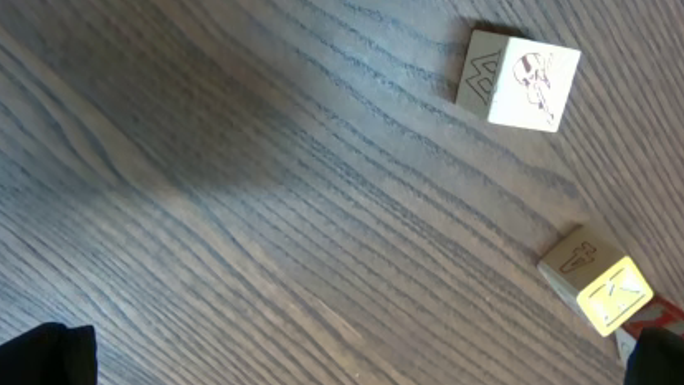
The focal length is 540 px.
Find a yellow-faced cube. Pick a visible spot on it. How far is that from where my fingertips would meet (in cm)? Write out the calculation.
Where the fingertips would meet: pixel (334, 356), depth ≈ 9.5 cm
Yellow-faced cube: pixel (590, 271), depth ≈ 22.8 cm
Ahead = object depth − fingertip depth = 22.8 − 9.5 = 13.3 cm
Right of the fingertips ≈ 10.8 cm
Down from the fingertips ≈ 1.1 cm
Distance = √(ahead² + right² + down²) = √(13.3² + 10.8² + 1.1²) = 17.2 cm
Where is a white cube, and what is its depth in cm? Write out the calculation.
Location: (516, 81)
Opposite edges: (463, 71), (568, 93)
Size in pixels = √((568 − 463)² + (93 − 71)²) = 107 px
Physical size ≈ 3.8 cm
Distance = focal length × physical size ÷ size in pixels = 540 × 3.8 ÷ 107 = 19.2 cm
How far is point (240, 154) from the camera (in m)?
0.20
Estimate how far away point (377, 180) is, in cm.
22.1
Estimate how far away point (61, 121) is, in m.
0.19
